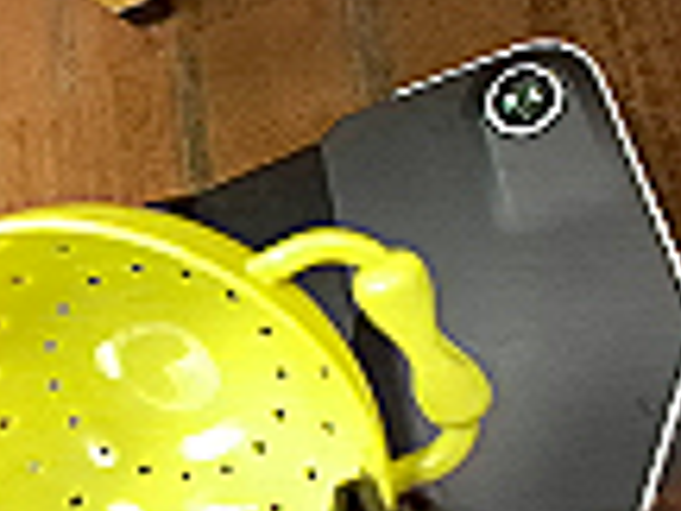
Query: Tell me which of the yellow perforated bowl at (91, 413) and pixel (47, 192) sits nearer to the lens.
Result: The yellow perforated bowl at (91, 413)
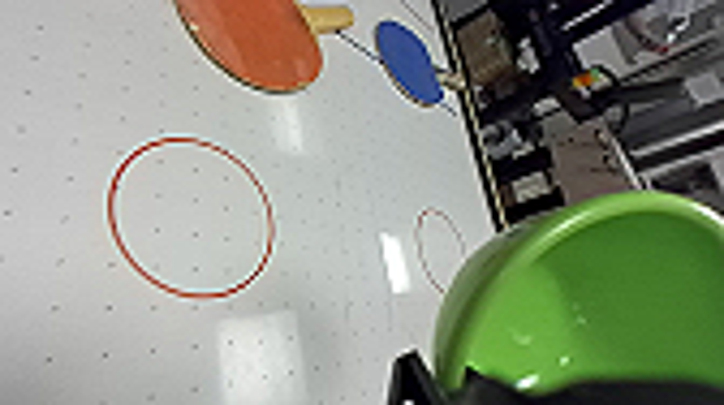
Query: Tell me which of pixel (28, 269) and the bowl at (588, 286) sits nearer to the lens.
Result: The bowl at (588, 286)
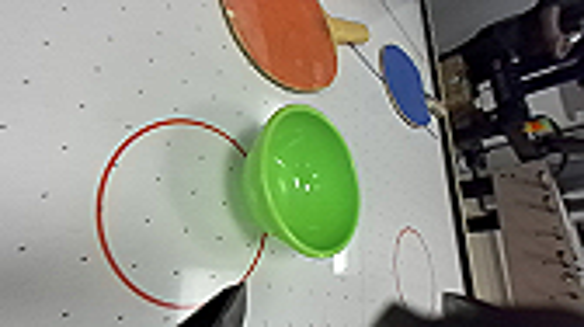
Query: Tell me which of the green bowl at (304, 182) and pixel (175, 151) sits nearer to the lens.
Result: Pixel (175, 151)
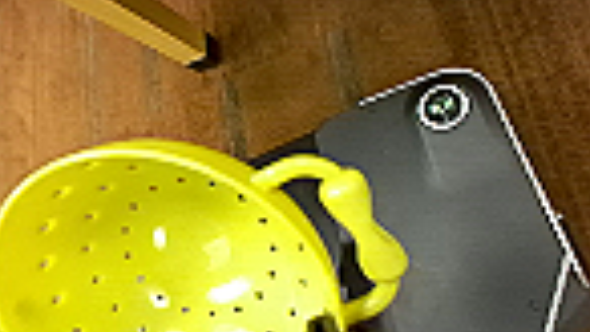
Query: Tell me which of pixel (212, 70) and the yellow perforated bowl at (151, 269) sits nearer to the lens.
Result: The yellow perforated bowl at (151, 269)
